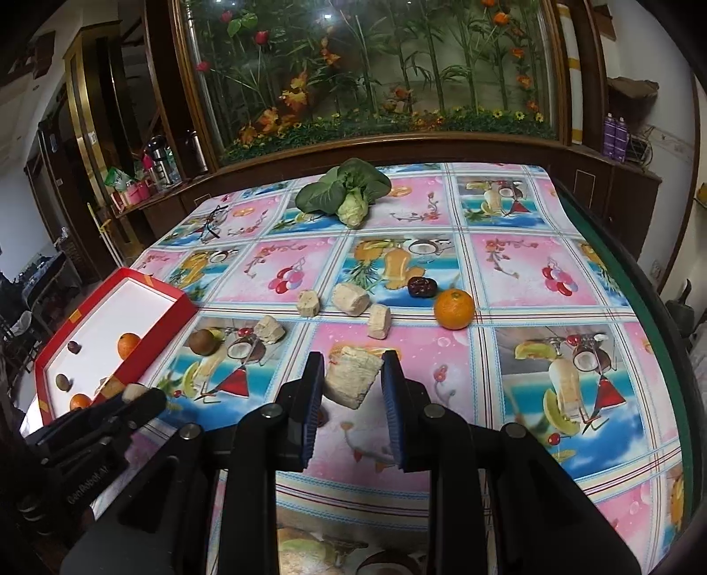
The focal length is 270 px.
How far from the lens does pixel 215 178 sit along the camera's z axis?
1.244 m

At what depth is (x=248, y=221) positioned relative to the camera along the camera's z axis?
0.444m

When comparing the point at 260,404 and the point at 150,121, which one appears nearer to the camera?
the point at 260,404

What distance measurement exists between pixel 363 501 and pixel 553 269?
0.265 m

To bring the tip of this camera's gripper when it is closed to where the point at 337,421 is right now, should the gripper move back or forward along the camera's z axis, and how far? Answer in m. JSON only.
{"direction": "forward", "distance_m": 0.028}

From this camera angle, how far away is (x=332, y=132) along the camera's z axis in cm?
107.7

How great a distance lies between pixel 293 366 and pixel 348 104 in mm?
1196

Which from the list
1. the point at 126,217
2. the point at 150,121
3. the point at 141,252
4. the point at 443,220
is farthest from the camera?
the point at 141,252

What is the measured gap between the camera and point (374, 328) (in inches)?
7.58

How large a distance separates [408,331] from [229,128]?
1.470 meters

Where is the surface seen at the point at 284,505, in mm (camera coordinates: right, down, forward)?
(-37, 122, 117)

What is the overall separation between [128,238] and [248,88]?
5.067ft

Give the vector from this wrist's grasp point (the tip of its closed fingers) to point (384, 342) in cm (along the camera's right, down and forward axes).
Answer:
(2.4, 0.1, 7.0)

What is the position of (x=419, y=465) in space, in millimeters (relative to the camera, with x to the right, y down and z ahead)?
(19, 48, 62)

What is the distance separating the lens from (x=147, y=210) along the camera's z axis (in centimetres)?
129.1

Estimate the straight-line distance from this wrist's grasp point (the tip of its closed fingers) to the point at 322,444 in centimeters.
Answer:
6.1

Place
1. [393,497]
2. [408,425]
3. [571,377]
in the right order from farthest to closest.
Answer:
[571,377] > [393,497] > [408,425]

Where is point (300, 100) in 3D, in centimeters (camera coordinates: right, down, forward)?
(-21.8, -84.2, 97.0)

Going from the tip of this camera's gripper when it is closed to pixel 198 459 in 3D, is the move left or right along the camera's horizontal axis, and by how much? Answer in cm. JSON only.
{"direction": "left", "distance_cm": 4.1}

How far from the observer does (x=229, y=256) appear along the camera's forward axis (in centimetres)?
35.8

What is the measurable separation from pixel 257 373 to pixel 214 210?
1.521ft

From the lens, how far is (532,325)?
180mm

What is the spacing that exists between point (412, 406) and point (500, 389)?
110 millimetres

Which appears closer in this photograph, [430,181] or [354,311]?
[354,311]

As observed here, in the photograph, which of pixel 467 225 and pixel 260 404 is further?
pixel 467 225

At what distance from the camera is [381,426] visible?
0.150 metres

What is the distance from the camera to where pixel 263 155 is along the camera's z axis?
3.823ft
